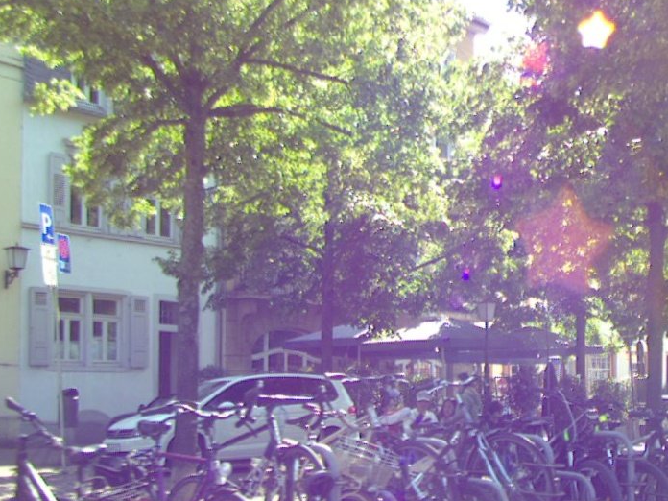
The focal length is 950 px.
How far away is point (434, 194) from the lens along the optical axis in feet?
38.7

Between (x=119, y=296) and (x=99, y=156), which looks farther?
(x=119, y=296)

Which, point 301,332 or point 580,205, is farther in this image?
point 301,332

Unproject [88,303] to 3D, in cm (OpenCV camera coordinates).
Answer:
(-591, 130, 2391)

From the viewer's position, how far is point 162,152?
12741 mm

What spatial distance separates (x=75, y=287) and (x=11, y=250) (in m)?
2.09

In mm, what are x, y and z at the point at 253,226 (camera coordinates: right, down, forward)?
(-1789, -502, 22385)

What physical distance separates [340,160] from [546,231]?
204 inches

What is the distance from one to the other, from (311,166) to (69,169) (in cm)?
339

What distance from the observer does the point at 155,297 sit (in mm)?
25215

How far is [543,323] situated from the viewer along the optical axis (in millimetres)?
27934

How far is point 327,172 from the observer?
11913mm

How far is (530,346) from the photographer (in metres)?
24.7

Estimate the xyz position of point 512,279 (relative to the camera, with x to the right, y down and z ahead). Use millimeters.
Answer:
(4070, 620, 21341)

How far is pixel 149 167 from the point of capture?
1200 centimetres

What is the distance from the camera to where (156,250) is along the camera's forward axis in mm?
25388

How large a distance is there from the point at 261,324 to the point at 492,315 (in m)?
7.73

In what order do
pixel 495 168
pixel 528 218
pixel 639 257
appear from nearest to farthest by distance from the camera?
pixel 495 168
pixel 528 218
pixel 639 257

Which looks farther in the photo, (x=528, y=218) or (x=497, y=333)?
(x=497, y=333)

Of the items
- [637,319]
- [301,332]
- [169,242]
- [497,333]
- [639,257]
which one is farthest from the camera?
[301,332]

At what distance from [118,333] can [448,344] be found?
8482 millimetres

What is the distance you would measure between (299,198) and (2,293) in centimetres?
1300

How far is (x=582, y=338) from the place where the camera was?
25109mm
